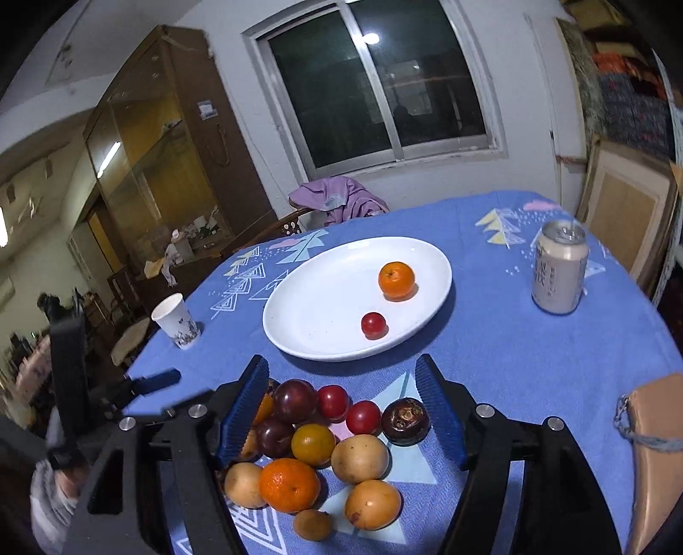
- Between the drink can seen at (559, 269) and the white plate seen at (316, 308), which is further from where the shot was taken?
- It's the white plate.
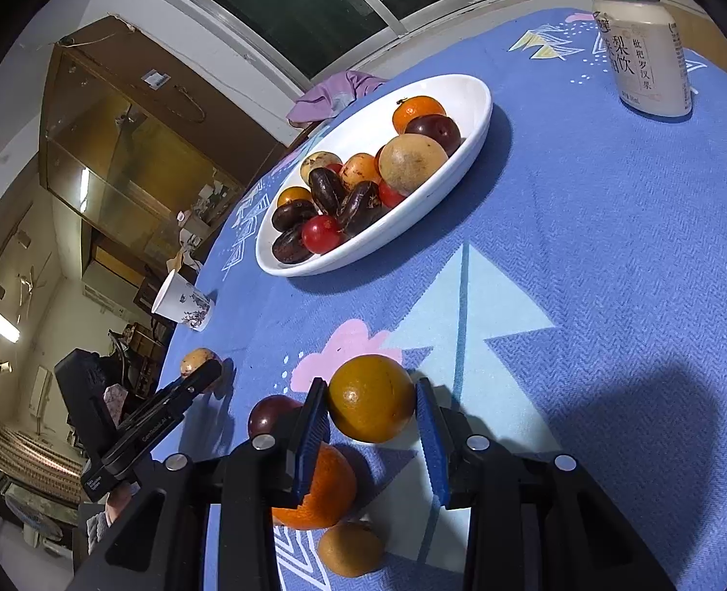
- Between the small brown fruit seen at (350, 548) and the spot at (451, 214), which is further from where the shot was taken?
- It's the spot at (451, 214).
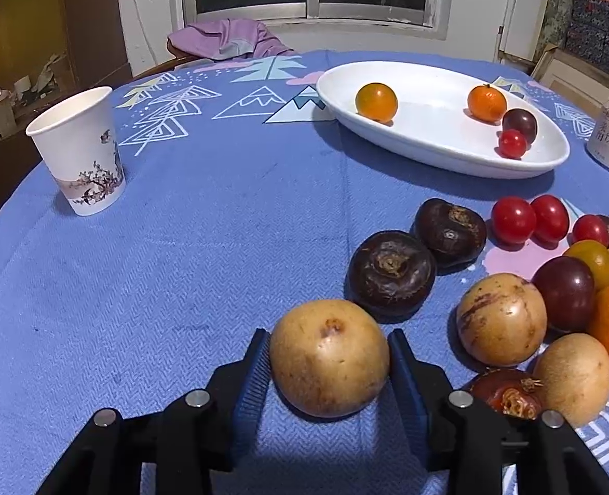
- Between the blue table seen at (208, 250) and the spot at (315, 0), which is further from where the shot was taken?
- It's the spot at (315, 0).
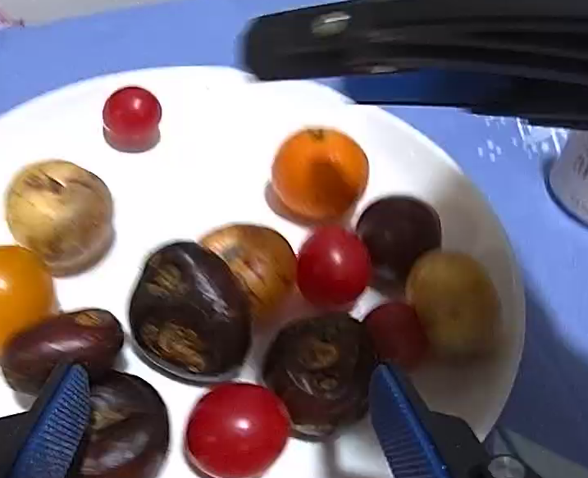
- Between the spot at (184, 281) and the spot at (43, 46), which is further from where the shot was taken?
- It's the spot at (43, 46).
